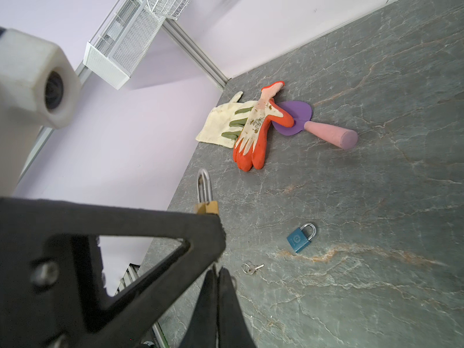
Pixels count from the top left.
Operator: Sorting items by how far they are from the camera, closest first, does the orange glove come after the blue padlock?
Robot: yes
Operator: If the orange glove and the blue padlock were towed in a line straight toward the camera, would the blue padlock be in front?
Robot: yes
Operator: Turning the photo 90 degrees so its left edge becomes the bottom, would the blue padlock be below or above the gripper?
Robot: above
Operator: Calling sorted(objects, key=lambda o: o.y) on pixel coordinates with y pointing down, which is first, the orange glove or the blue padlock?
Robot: the orange glove
